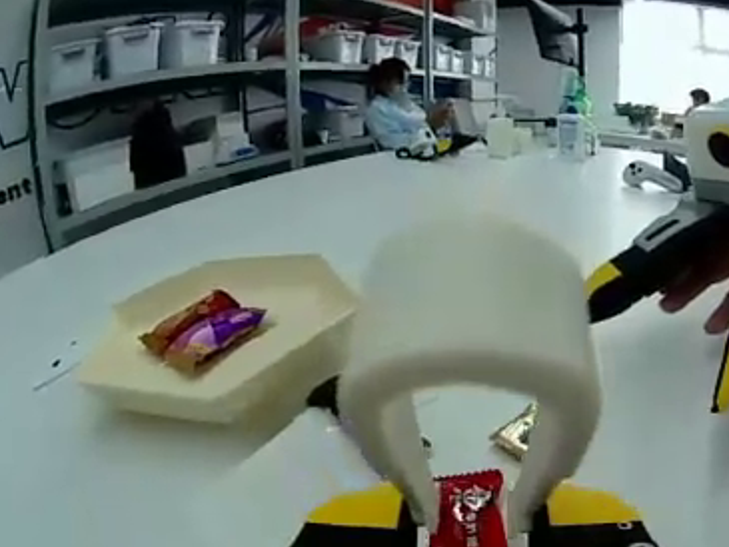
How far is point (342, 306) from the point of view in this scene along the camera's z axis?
29.2cm

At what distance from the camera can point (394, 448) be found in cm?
6.2

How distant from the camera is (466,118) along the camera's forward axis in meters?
2.693

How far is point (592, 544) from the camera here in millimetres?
61

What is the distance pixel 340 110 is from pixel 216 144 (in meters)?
0.977

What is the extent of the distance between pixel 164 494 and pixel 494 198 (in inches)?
24.34

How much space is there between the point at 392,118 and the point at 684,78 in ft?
14.348

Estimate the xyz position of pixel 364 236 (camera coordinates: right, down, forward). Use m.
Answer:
(-0.001, -0.045, 0.516)

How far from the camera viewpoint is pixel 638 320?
259 millimetres

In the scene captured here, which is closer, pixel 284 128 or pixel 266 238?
pixel 266 238

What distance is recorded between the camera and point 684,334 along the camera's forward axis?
232 mm

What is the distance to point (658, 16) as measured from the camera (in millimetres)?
3698

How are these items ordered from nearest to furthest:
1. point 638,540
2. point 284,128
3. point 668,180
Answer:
point 638,540
point 668,180
point 284,128

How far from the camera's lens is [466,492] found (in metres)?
0.142

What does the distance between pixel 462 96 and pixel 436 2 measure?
1144 mm

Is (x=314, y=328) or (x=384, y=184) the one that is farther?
(x=384, y=184)

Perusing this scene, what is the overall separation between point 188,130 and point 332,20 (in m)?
1.496

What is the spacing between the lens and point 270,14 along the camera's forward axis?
2.507 metres

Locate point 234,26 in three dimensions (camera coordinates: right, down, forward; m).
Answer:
(-0.982, -1.649, 2.438)

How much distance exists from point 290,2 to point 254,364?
250.9cm

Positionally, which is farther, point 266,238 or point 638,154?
point 638,154

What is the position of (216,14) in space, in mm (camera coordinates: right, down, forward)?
(-1103, -1706, 2340)

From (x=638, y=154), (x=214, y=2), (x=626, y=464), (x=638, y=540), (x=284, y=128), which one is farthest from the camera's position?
(x=284, y=128)
